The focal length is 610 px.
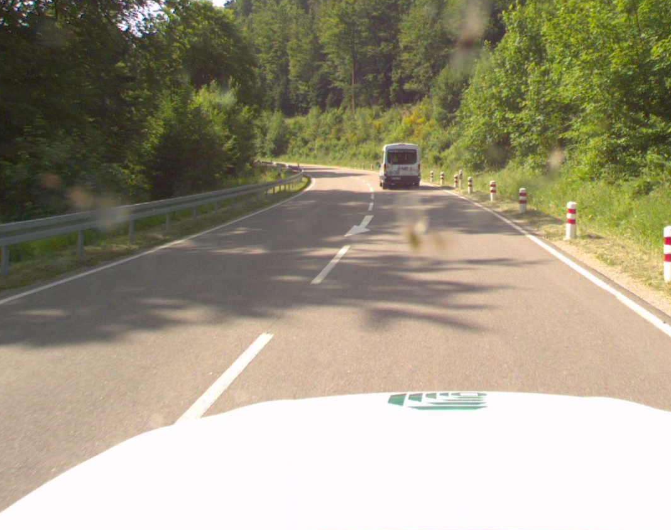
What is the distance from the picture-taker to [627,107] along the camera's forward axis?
55.8 ft

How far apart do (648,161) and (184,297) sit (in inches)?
473

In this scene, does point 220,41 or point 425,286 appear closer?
point 425,286

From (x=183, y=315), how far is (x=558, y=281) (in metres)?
4.42

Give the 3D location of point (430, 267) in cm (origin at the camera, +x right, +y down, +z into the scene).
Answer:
(144, 3, 906)

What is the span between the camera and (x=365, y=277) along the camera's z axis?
8466mm

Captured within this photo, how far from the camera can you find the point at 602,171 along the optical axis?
696 inches

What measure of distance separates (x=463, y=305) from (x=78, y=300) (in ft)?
14.8

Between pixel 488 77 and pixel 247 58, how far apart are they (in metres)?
36.4

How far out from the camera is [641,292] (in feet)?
22.4

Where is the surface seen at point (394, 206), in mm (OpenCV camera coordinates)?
(2120, -1977, 20980)

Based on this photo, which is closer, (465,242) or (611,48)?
(465,242)

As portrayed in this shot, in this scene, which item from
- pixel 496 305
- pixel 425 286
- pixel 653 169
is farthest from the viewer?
pixel 653 169

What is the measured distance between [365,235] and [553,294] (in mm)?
6546

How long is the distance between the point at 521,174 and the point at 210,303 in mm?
24020

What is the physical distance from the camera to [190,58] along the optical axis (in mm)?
59573

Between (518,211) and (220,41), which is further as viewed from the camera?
(220,41)

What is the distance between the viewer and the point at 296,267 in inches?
370

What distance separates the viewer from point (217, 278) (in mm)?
8836

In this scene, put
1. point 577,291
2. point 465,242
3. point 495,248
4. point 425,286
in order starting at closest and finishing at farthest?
point 577,291
point 425,286
point 495,248
point 465,242

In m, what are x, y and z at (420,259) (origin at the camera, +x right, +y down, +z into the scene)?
(1.40, -0.09, 9.71)

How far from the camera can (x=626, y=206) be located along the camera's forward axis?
529 inches

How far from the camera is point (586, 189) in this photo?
16.2 m
